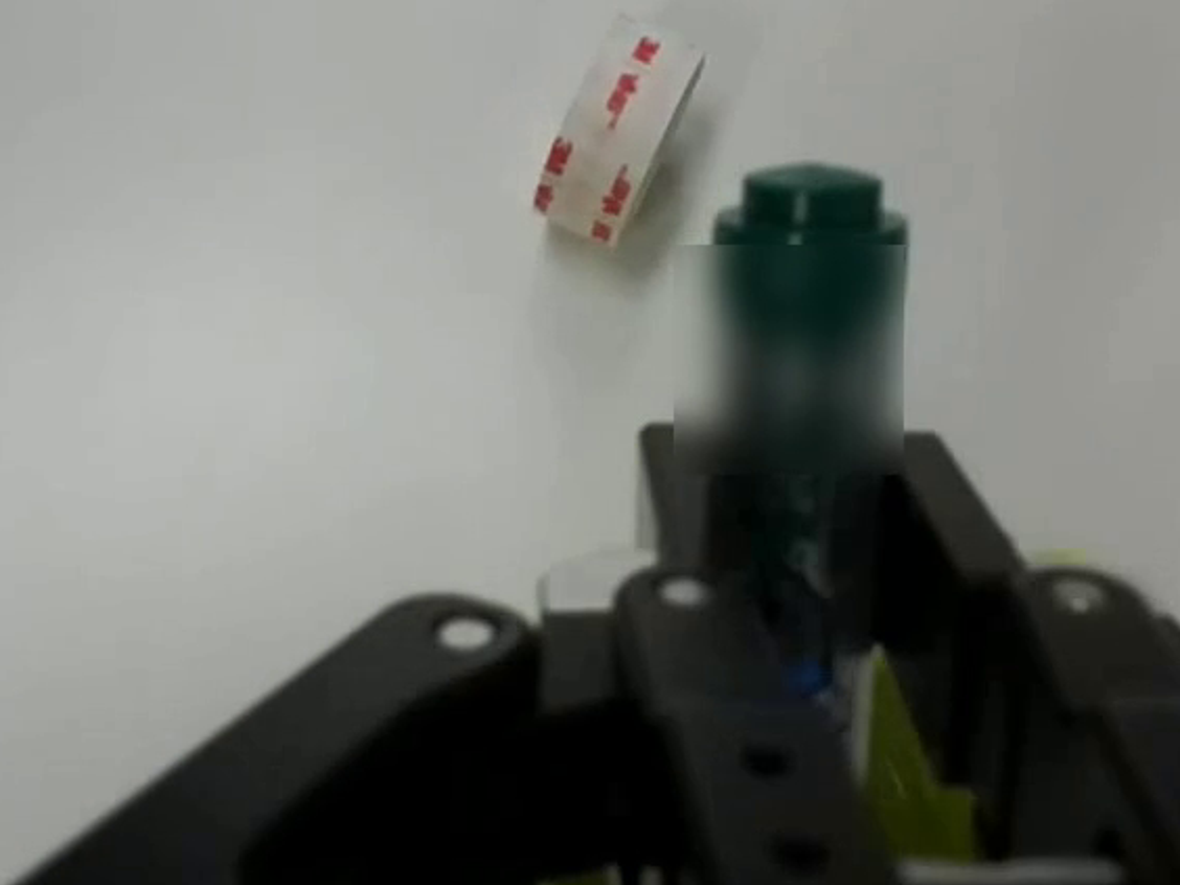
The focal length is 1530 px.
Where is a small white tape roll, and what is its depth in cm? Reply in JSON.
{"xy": [643, 78], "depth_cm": 29.2}
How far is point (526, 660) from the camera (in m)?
0.121
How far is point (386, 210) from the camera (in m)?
0.328
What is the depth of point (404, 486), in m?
0.319
